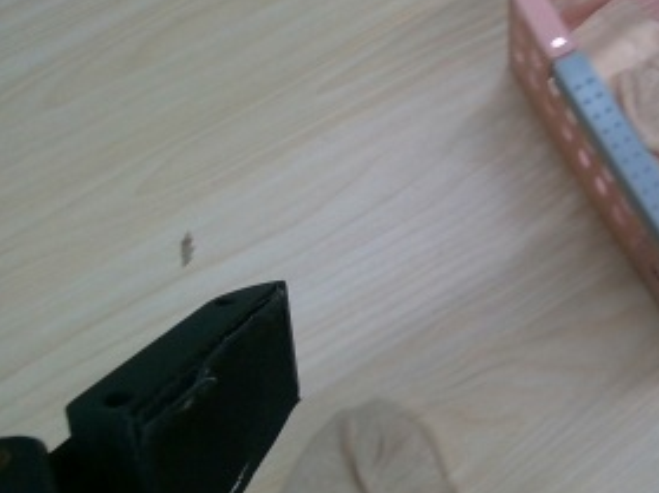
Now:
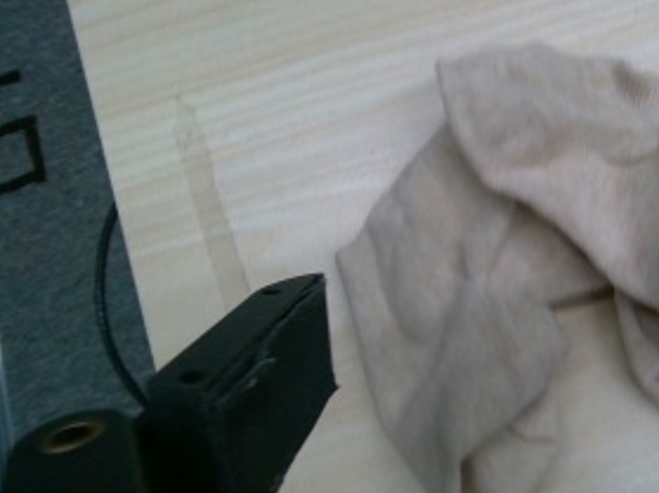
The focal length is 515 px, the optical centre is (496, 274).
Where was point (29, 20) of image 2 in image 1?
out of view
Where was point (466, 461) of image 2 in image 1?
out of view
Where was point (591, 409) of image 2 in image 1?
out of view
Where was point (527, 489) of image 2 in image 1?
out of view
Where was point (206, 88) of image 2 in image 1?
hidden
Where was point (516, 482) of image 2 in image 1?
out of view
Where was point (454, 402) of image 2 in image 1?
out of view
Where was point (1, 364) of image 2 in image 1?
out of view
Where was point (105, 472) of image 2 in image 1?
on the gripper
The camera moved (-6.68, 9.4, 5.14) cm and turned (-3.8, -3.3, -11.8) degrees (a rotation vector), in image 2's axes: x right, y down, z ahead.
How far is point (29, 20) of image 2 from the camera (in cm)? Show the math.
In image 1: out of view, so can't triangulate
Depth ≈ 89.5 cm
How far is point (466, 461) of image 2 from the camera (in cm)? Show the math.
In image 1: out of view, so can't triangulate
Depth ≈ 16.3 cm
